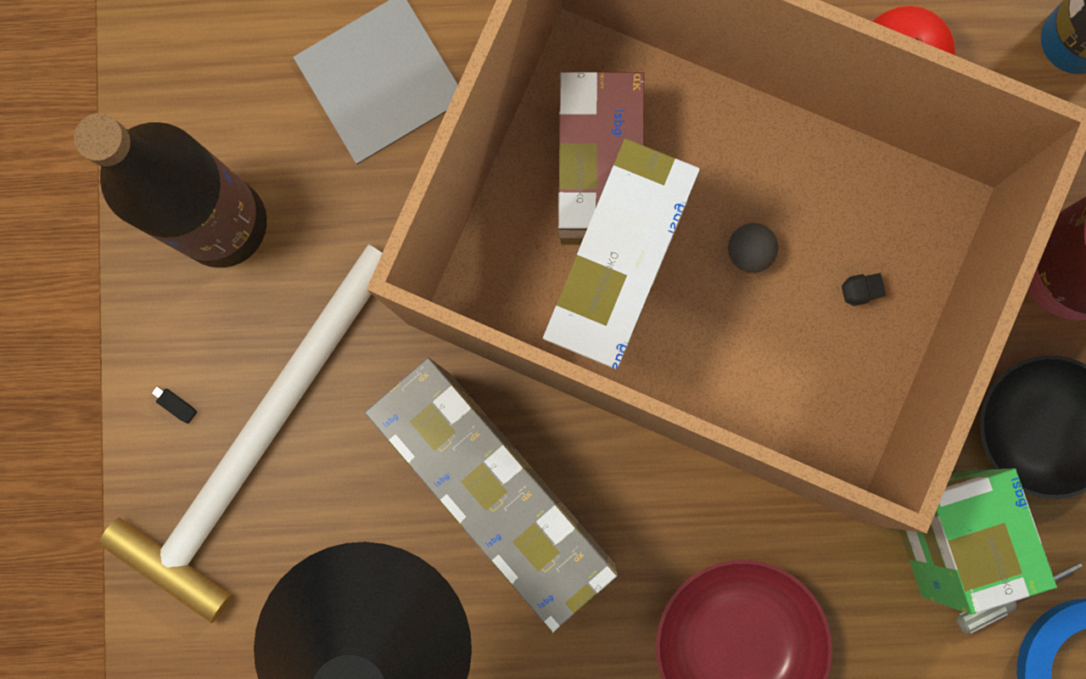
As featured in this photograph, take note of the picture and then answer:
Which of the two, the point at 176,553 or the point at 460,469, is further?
the point at 176,553

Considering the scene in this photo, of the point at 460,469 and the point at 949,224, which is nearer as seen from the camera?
the point at 460,469

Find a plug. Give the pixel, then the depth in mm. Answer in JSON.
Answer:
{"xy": [863, 288], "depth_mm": 1170}

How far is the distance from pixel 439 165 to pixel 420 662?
34.7 cm

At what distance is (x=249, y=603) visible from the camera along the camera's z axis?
118.6cm

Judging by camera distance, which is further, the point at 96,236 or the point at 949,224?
the point at 96,236

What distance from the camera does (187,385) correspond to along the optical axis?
1.205 meters

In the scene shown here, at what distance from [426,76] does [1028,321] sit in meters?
0.527

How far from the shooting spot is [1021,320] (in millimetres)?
1184

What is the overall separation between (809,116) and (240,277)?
0.484 metres

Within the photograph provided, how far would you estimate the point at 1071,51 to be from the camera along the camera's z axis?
3.813 feet

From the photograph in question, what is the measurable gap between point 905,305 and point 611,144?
275 millimetres

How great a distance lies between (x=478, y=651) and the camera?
3.856ft

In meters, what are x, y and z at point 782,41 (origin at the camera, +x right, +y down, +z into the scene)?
(0.174, -0.216, 1.070)

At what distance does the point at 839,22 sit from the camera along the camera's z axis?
3.247 ft

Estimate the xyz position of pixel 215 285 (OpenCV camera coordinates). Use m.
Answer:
(-0.269, -0.044, 1.212)

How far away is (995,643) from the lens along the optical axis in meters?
1.161

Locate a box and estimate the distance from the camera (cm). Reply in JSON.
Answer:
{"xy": [493, 493], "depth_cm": 103.0}

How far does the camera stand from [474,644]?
1.176 m
